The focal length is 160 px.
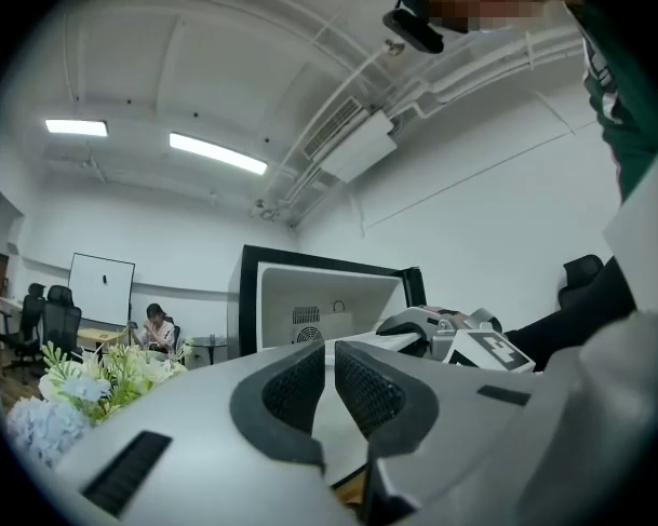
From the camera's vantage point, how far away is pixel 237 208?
2.85 m

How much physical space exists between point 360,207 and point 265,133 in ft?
5.68

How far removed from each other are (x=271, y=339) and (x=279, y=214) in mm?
3185

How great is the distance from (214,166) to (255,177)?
0.69 meters

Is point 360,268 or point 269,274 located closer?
point 269,274

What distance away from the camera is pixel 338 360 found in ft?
0.32

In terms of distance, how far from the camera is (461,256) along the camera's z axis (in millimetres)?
1243

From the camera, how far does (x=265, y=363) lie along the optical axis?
0.240 ft

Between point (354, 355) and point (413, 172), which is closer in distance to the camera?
point (354, 355)

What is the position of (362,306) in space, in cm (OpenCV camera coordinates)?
(11.0, 14.2, 51.9)

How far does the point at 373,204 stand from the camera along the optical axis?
207.2cm

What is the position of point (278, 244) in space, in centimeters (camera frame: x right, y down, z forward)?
(-104.4, -37.8, 325.4)

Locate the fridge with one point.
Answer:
(307, 291)

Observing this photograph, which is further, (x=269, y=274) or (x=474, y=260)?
(x=474, y=260)

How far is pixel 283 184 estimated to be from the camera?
259.5cm

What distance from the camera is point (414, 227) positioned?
1.63 m

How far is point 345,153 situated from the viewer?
68.16 inches

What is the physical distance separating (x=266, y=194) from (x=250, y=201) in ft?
1.07
